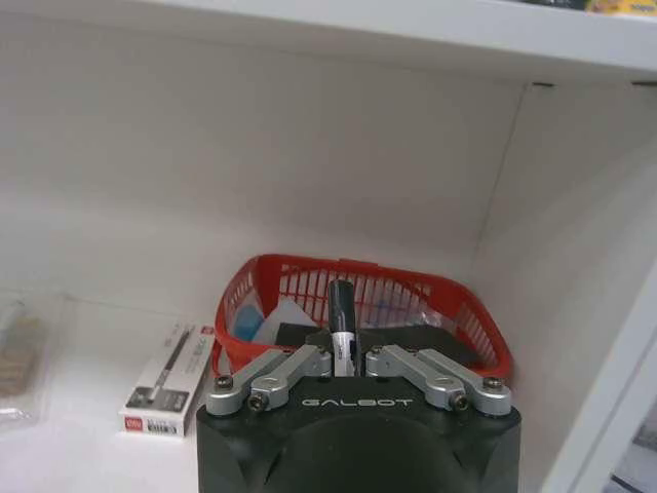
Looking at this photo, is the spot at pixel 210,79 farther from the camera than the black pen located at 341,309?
Yes.
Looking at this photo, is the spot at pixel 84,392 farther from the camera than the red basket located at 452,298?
No.
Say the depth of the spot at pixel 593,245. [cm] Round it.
Maybe 25 cm.
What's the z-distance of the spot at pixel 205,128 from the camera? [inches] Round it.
It's 17 in away.
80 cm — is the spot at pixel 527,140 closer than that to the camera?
Yes.
